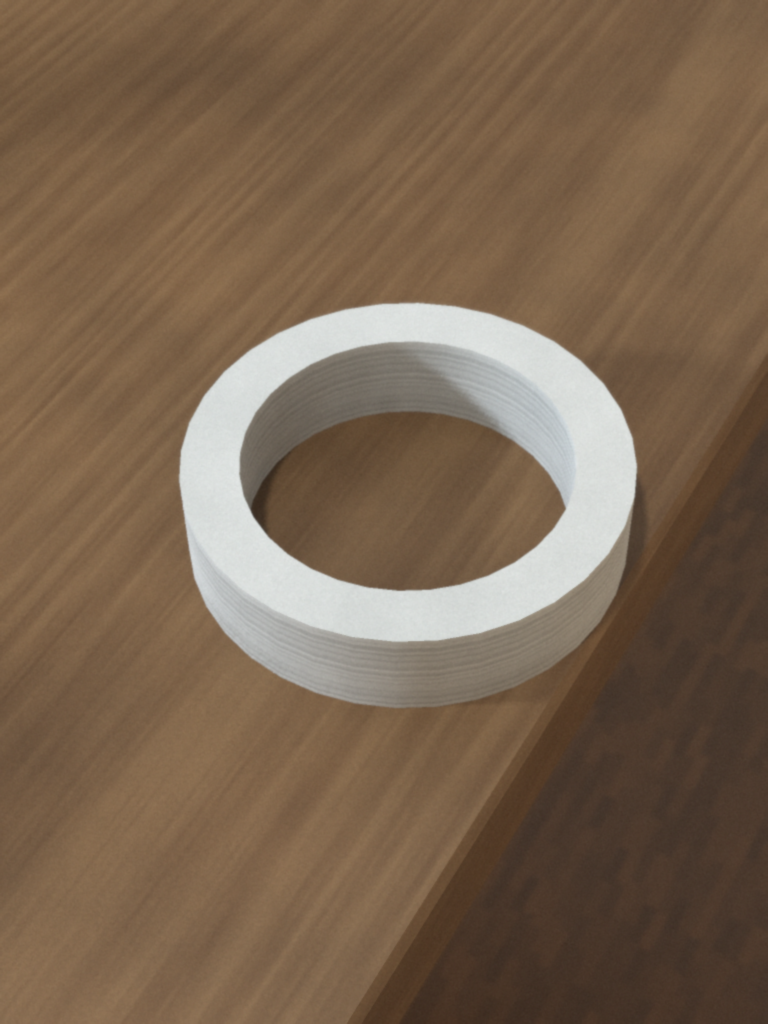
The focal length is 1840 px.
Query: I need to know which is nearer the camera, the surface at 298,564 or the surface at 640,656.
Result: It looks like the surface at 298,564 is nearer.
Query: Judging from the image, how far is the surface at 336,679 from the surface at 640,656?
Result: ~112.4 cm
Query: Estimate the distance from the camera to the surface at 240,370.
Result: 43.3 cm.
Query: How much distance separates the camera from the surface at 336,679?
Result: Somewhere near 39.5 cm.
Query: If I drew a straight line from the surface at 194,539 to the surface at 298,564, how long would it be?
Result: It comes to 2.6 cm.
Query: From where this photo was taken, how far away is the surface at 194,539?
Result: Maybe 40.4 cm.
